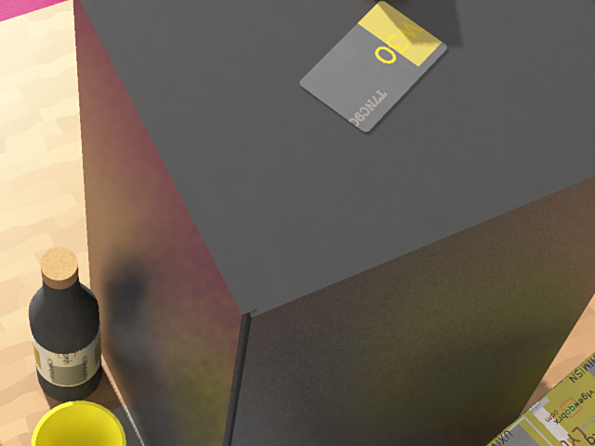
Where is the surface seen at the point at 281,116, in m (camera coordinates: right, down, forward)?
(-0.010, -0.065, 0.944)

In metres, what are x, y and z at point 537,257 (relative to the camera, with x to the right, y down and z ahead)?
(0.160, 0.023, 1.032)

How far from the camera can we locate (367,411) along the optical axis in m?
1.157

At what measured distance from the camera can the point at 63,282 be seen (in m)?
1.238

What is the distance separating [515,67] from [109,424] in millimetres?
531

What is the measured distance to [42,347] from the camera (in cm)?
133.1

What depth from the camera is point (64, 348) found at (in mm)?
1319

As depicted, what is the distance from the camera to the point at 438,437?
4.358 feet

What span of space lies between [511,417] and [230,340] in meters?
0.528

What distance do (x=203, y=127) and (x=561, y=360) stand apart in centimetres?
66.9

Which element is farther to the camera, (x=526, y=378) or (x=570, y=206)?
(x=526, y=378)

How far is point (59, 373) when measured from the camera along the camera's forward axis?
136.9cm

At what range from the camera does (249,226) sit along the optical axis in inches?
35.72

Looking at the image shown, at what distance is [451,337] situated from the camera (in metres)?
1.096

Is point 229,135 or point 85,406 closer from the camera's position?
point 229,135

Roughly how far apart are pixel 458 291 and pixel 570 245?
8.8 centimetres

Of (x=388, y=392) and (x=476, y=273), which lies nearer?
(x=476, y=273)
